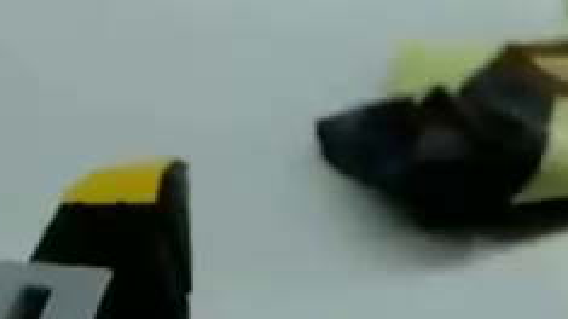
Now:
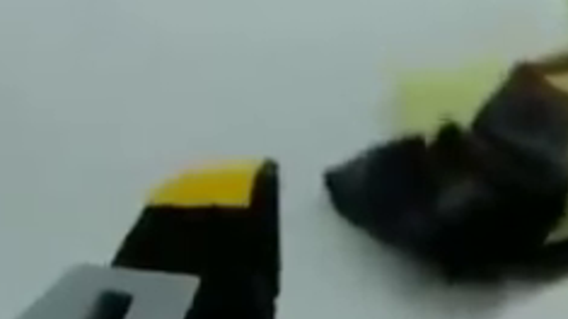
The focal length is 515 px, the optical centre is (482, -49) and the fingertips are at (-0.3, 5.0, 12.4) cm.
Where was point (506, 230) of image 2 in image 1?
[479, 187]
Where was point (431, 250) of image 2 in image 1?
[404, 193]
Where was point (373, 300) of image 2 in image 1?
[351, 239]
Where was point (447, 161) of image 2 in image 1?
[431, 117]
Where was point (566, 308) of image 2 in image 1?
[532, 265]
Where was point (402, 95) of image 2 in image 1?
[398, 63]
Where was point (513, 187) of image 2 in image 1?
[490, 144]
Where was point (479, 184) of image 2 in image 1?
[459, 139]
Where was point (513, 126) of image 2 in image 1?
[497, 96]
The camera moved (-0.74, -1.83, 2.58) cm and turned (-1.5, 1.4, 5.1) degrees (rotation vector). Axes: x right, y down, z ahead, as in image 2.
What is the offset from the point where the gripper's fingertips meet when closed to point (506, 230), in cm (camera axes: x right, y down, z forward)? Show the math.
In image 1: (479, 187)
Lens distortion: too large to triangulate
Depth ≈ 19.6 cm
Right of the camera ≈ 1.0 cm
Down from the camera ≈ 11.9 cm
From the fingertips = (right, down, depth) − fingertips = (1.0, 11.9, 19.6) − (-0.3, 5.0, 12.4) = (1.3, 6.9, 7.2) cm
Between the fingers? no
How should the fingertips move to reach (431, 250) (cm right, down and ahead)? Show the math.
In image 1: (404, 193)
Lens distortion: too large to triangulate
Depth ≈ 19.5 cm
Right of the camera ≈ -2.2 cm
Down from the camera ≈ 12.9 cm
From the fingertips = (right, down, depth) − fingertips = (-2.2, 12.9, 19.5) − (-0.3, 5.0, 12.4) = (-1.9, 7.9, 7.1) cm
Between the fingers? no
